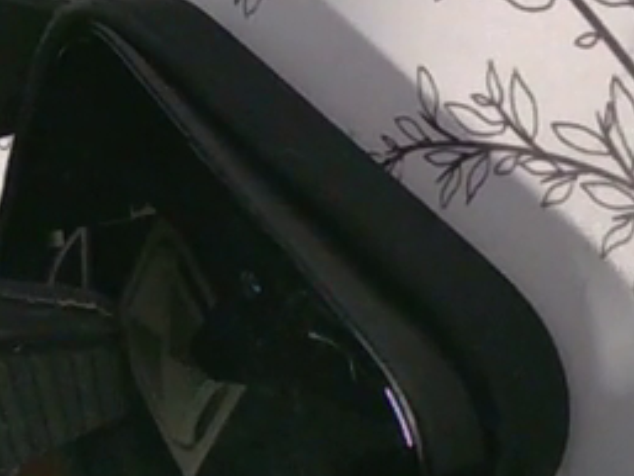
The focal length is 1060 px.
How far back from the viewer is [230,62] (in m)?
0.115

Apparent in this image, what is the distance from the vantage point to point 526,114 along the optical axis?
0.094 m

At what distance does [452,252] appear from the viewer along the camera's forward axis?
10.0 centimetres

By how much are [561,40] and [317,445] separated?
44mm

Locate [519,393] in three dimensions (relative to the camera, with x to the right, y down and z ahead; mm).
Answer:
(18, 14, 93)

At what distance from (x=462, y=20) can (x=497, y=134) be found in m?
0.011

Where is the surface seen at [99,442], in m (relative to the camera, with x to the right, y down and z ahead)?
(-0.026, 0.024, 0.132)

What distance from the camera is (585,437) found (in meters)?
0.098

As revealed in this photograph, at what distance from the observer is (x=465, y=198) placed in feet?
0.335

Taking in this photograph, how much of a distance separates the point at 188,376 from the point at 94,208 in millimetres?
23

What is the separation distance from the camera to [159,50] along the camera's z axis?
113mm

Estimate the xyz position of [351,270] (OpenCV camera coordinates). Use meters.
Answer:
(0.003, 0.003, 0.098)

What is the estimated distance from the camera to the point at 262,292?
10.4 cm

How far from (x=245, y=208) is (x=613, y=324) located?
0.119 feet

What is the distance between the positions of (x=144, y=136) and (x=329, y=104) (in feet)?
0.065

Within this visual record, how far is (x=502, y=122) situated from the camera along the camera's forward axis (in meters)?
0.097

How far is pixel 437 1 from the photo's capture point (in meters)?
0.099
